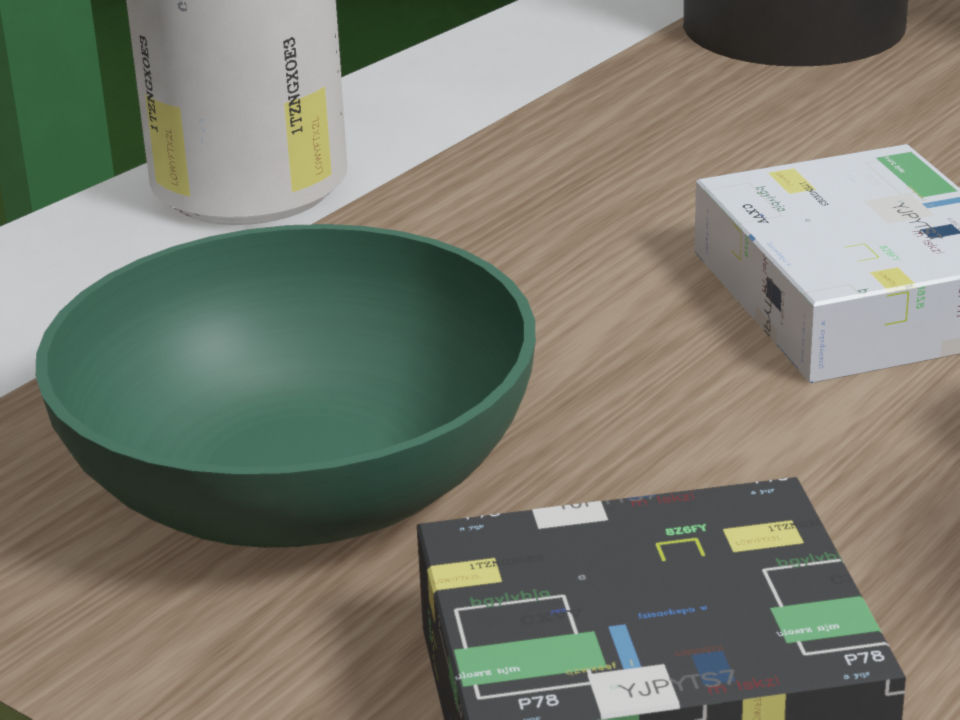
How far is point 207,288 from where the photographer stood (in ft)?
1.934

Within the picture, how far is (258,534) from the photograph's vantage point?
50.1cm

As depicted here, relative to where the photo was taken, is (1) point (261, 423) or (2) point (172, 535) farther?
(1) point (261, 423)

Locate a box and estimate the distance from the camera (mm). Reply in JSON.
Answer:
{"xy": [840, 258], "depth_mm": 602}

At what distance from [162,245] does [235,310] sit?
9.9 centimetres

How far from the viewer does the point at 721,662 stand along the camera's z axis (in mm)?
437

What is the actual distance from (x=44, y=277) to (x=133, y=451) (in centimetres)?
18.9

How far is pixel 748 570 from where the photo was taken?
464 mm

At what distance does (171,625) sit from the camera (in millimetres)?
507

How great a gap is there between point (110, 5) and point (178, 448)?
10.081 ft

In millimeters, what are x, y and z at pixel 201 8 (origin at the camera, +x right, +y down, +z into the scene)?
(-87, -109, 650)

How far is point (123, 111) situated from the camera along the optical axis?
10.287 feet

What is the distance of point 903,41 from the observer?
81.1cm

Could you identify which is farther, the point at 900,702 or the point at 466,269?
the point at 466,269

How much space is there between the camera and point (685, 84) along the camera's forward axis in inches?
30.79

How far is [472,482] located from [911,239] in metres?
0.155

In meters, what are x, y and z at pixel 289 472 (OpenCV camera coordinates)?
(-0.044, 0.026, 0.483)

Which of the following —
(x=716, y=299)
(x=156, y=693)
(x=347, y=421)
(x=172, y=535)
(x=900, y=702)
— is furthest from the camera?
(x=716, y=299)
